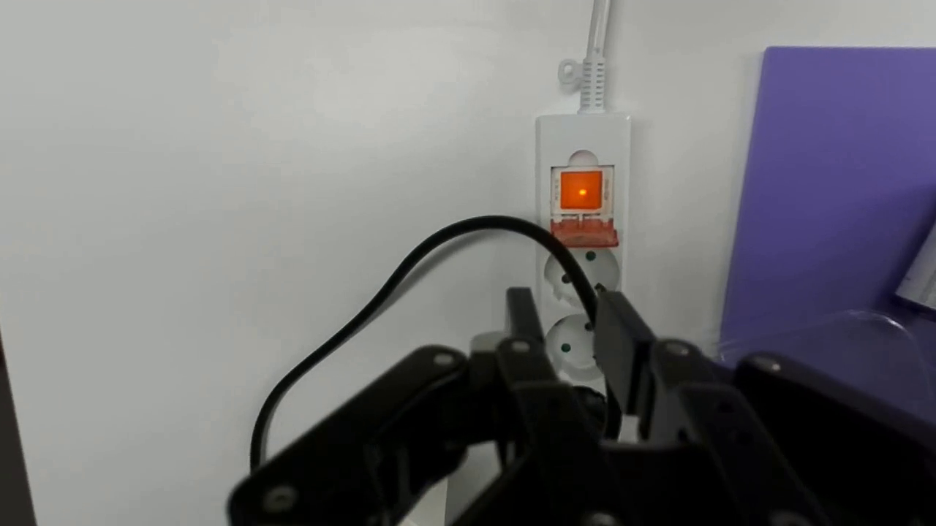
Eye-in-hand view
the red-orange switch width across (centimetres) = 2.1
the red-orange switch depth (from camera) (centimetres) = 28.2
